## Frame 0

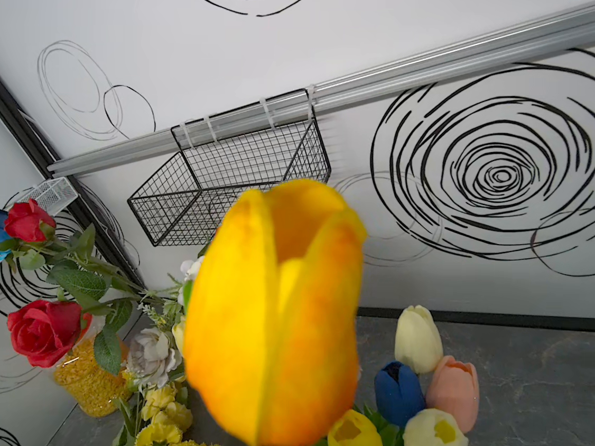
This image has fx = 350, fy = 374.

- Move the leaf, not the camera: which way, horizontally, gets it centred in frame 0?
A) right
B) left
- A
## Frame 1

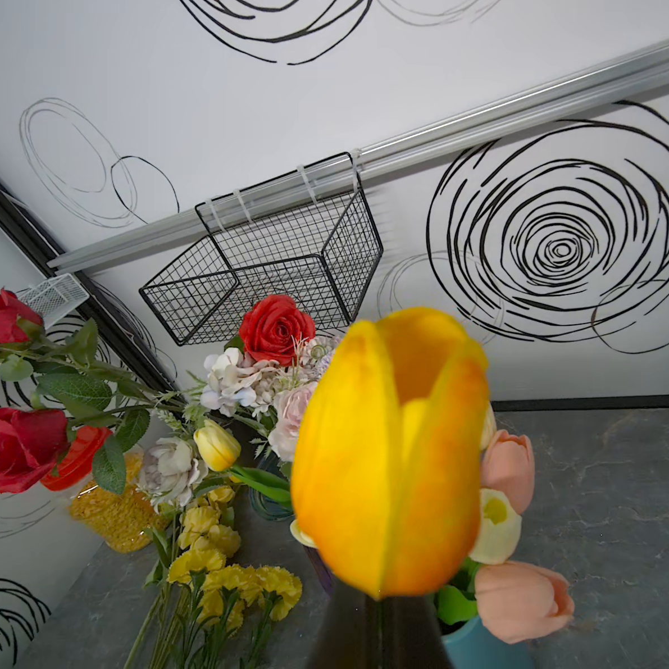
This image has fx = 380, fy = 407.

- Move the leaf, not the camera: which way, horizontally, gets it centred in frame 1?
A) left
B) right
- B
